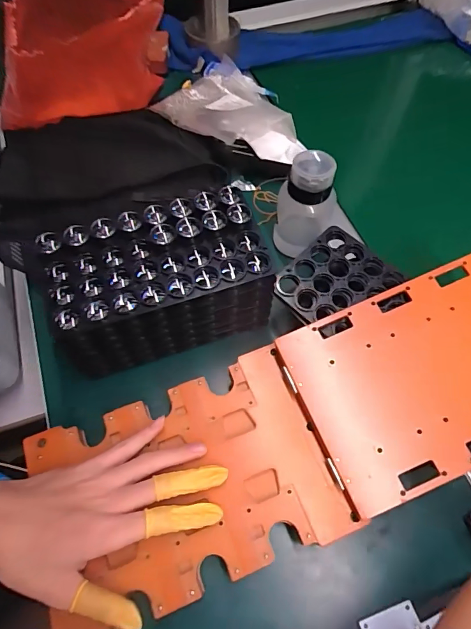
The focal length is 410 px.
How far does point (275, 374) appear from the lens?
380 millimetres

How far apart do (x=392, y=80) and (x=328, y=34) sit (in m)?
0.159

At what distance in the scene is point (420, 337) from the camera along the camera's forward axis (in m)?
0.358

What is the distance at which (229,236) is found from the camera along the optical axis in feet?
1.204

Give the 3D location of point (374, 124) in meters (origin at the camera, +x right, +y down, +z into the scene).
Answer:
(0.292, -0.398, 0.849)

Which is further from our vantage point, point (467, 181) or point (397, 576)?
point (467, 181)

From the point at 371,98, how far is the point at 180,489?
2.691ft

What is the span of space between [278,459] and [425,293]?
0.201m

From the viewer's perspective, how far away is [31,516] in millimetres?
291

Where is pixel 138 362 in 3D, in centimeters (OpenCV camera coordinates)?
(-10.0, 5.0, 41.6)

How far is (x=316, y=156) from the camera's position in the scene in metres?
0.401

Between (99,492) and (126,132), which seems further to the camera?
(126,132)

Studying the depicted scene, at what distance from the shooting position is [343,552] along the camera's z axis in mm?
344

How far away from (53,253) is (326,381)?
0.857 ft

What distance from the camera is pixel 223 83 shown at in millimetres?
603

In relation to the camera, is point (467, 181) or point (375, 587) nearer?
point (375, 587)

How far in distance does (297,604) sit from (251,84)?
0.649 meters

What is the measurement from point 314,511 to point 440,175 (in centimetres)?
78.5

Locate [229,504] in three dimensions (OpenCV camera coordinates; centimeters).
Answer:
(-0.5, 15.4, 32.8)

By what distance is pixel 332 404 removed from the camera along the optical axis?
34.6 cm

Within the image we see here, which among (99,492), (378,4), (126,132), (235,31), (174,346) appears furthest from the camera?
(378,4)

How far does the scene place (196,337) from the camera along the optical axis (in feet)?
1.355

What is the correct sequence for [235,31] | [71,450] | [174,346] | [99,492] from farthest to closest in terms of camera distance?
[235,31], [174,346], [71,450], [99,492]
